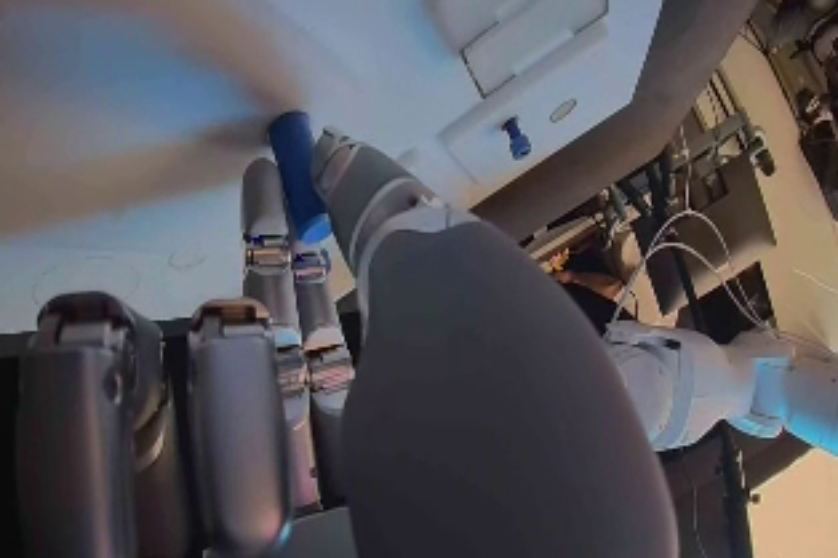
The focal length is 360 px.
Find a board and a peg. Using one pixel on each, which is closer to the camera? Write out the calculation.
Board: at (102, 4), depth ~ 6.6 cm
Peg: at (297, 164), depth ~ 12.1 cm
Depths: 6.6 < 12.1
Closer: board
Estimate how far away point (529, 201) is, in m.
0.44
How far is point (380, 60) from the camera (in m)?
0.14
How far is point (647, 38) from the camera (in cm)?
18.9
